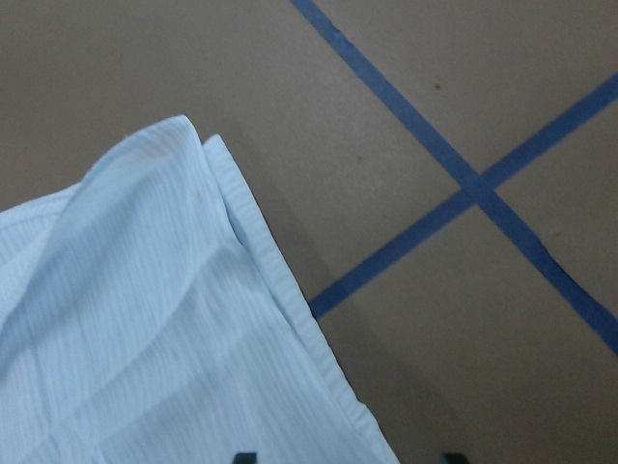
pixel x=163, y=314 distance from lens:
0.241 metres
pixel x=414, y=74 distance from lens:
0.242 metres
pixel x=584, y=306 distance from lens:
0.187 metres
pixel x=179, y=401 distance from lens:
0.227 metres
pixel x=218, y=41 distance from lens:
0.293 metres
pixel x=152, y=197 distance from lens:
0.266 metres
